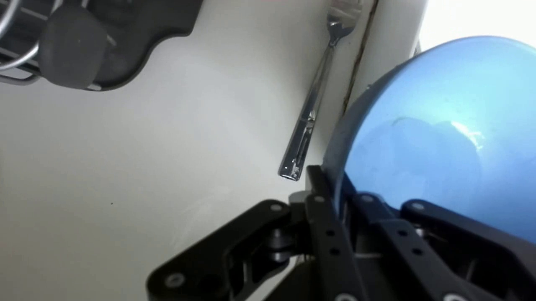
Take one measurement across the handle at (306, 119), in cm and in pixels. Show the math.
Real size ≈ 12.5 cm
Opposite edges: (287, 178), (332, 44)
Size in pixels = sqrt((332 - 287)^2 + (178 - 44)^2) = 141 px
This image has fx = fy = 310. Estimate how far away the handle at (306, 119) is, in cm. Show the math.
Depth = focal length * real size / size in pixels = 310 * 12.5 / 141 = 27.5 cm
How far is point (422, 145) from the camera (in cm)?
19.4
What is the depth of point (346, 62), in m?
0.28
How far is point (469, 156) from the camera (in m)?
0.20
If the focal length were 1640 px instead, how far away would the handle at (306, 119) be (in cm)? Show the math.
Depth = focal length * real size / size in pixels = 1640 * 12.5 / 141 = 145.4 cm
